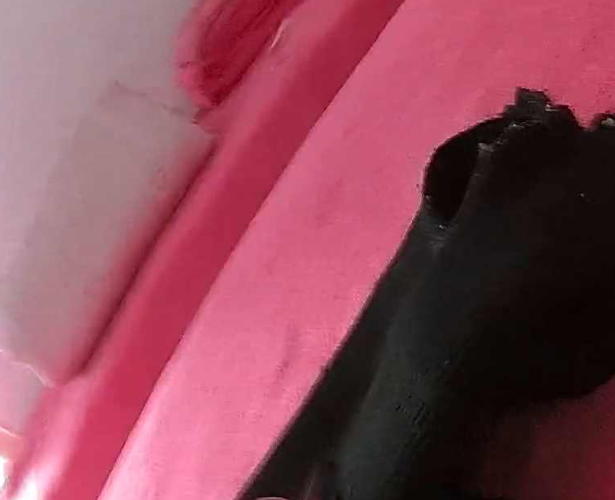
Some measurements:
[request] is the spot at (x=267, y=2) behind the spot at (x=529, y=307) depth-wise
Return a boolean.
[reply] true
[request] i need the depth for the spot at (x=446, y=413)
Answer in a sentence.
[reply] The distance from the camera to the spot at (x=446, y=413) comes out to 9.1 cm.
[request] Tell me the distance between the camera and the spot at (x=27, y=20). Answer in a sentence.
[reply] The depth of the spot at (x=27, y=20) is 127.7 cm.
[request] What is the depth value of the spot at (x=136, y=227)? Answer in a sentence.
[reply] Measured from the camera, the spot at (x=136, y=227) is 88.9 cm away.
[request] How far from the spot at (x=96, y=333) is the spot at (x=529, y=307)? Answer in a sentence.
[reply] In the real scene, the spot at (x=529, y=307) and the spot at (x=96, y=333) are separated by 92.8 cm, point to point.
[request] Depth to the spot at (x=26, y=466), please. Answer in a sentence.
[reply] From where the picture was taken, the spot at (x=26, y=466) is about 117.5 cm away.
[request] Estimate the true distance between the spot at (x=446, y=413) and the spot at (x=136, y=227). Answer in a sentence.
[reply] In the real scene, the spot at (x=446, y=413) and the spot at (x=136, y=227) are separated by 84.8 cm, point to point.
